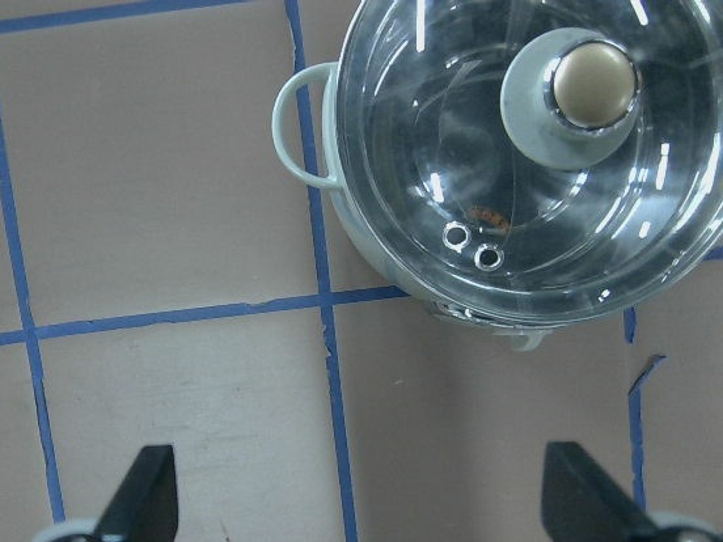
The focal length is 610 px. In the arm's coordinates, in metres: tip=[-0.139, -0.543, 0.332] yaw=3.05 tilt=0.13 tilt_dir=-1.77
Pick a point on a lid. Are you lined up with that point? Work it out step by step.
Lid: pixel (529, 143)
Where the gripper would land: (333, 329)
Offset right in the picture: about 0.095 m
Offset up in the picture: about 0.110 m
Picture right, in the arm's axes = (cos(yaw), sin(yaw)) = (cos(3.05), sin(3.05)) = (-0.996, 0.091)
Picture up, in the arm's axes = (-sin(yaw), cos(yaw)) = (-0.091, -0.996)
Move = offset right * picture right + offset up * picture up = 0.095 * (-0.996, 0.091) + 0.110 * (-0.091, -0.996) = (-0.105, -0.101) m
Goal = tip + move = (-0.139, -0.543) + (-0.105, -0.101) = (-0.244, -0.644) m
Distance to move = sqrt((-0.105)^2 + (-0.101)^2) = 0.146 m
Lined up (within 0.02 m)? 0.146 >= 0.02, so no
